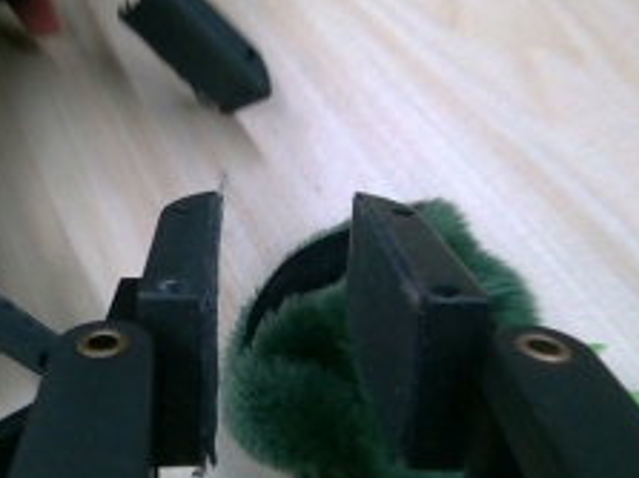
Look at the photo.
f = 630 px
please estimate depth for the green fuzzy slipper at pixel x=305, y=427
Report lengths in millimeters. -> Approximately 97 mm.
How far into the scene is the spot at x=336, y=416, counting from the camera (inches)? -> Close to 3.8 in.
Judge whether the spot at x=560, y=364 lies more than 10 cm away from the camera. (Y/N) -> N
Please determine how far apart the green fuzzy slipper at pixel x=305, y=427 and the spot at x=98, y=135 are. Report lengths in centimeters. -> Roughly 11.4 cm.
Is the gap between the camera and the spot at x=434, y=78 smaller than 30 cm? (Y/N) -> Y
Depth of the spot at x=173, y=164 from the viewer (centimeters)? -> It's 17.0 cm away.
